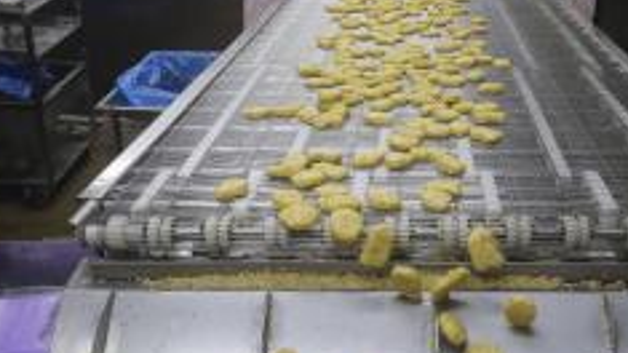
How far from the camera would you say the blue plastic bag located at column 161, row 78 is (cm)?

458.1 centimeters

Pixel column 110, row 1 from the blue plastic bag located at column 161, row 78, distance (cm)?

149.0 centimeters

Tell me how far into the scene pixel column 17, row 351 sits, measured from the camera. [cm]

186.2 centimeters

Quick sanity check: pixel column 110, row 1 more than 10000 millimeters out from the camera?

No

